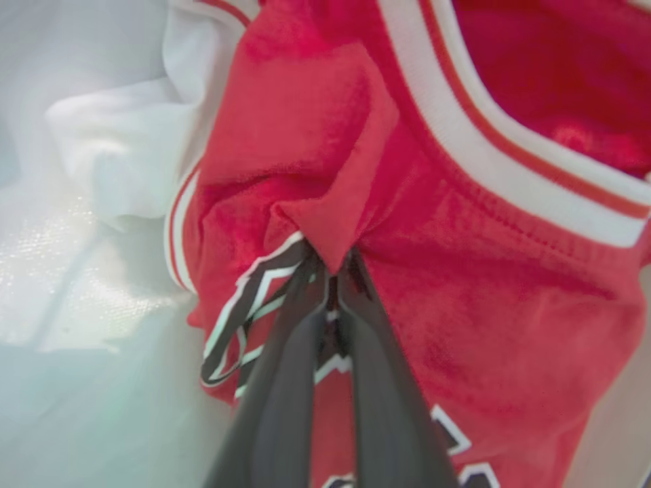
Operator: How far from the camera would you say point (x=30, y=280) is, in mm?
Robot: 122
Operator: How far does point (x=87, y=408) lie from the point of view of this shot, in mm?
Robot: 130
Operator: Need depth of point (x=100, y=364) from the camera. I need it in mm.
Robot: 133
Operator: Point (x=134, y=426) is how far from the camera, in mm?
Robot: 135
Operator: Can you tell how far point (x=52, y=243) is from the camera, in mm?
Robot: 129
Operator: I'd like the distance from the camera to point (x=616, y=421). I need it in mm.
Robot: 129
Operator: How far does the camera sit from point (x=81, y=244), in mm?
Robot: 134
